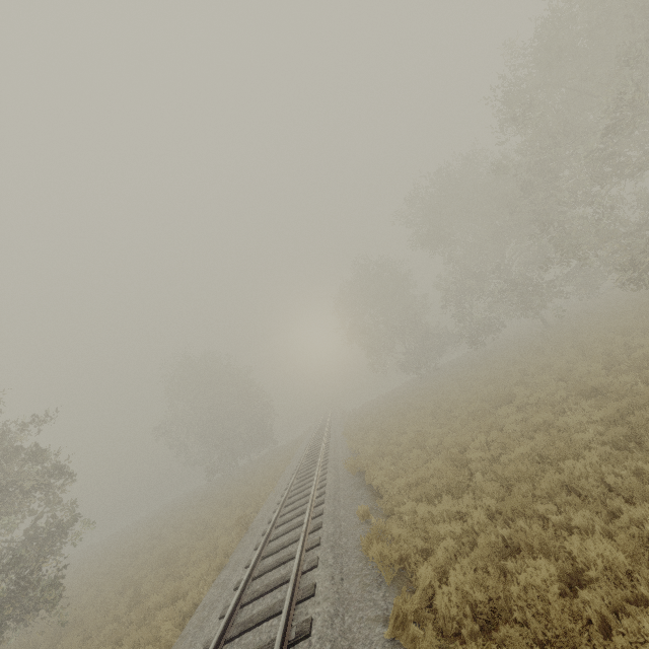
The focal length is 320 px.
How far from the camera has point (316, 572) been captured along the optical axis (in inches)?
287

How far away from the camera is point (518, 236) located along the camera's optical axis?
26.3m

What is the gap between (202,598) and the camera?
9.73m

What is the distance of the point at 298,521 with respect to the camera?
1100cm

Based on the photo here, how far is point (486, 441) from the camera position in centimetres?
1170

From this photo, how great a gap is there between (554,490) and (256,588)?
7.19 metres

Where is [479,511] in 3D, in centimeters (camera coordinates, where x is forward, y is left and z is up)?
(677, -322, -390)

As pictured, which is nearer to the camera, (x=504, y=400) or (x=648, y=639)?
(x=648, y=639)

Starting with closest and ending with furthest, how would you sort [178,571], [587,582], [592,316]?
1. [587,582]
2. [178,571]
3. [592,316]

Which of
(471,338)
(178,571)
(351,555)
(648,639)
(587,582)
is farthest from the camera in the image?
(471,338)

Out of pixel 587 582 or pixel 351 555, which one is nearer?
pixel 587 582

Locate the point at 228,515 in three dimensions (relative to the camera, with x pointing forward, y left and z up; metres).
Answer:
(19.77, 5.84, -11.64)

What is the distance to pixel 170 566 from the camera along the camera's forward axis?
1406 cm

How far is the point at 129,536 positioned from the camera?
32531 mm

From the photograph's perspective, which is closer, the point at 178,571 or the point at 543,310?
the point at 178,571

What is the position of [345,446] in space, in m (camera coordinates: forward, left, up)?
(21.48, -1.38, -8.09)

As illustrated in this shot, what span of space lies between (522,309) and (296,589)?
2779cm

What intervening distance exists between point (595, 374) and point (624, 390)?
250cm

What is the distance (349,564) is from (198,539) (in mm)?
13549

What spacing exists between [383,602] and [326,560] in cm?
237
